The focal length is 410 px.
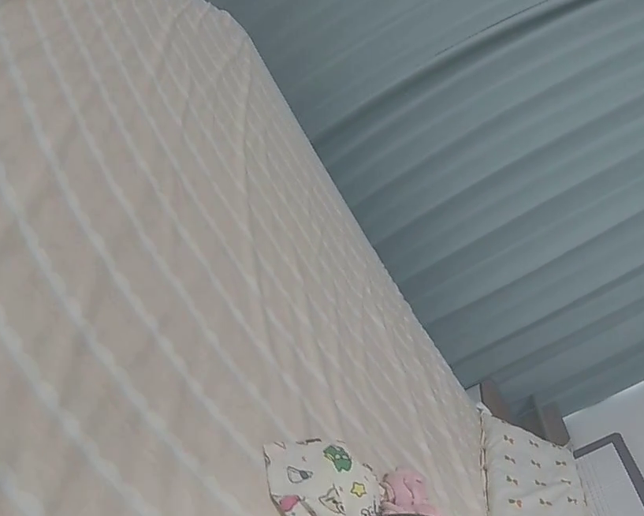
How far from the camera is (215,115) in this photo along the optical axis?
0.910m

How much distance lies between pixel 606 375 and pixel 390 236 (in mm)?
1171

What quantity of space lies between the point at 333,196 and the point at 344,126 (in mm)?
512

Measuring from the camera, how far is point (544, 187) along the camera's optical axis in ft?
4.766

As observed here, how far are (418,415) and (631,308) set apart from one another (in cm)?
118.6

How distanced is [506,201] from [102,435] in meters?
1.531

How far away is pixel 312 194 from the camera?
1.162m

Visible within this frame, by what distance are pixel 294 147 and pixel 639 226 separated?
1.340 m

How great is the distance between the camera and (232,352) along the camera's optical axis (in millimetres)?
565

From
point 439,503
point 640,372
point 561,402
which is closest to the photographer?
point 439,503

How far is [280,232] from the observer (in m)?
0.881

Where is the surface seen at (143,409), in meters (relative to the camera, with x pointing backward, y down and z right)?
(-0.407, 0.144, -0.190)

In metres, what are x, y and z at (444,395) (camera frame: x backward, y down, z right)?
(-1.162, 0.417, 0.361)

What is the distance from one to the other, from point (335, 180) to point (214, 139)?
923 mm

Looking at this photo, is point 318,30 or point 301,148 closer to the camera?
point 301,148

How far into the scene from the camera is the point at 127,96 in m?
0.675

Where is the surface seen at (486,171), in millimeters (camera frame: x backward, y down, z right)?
(-1524, -357, 619)

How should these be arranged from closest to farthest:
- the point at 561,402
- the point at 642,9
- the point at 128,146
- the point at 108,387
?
1. the point at 108,387
2. the point at 128,146
3. the point at 642,9
4. the point at 561,402

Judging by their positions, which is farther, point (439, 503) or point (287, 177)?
point (287, 177)

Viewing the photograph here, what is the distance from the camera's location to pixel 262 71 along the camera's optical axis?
4.428ft

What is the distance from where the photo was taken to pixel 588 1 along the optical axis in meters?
1.275

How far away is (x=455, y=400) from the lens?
122.9cm
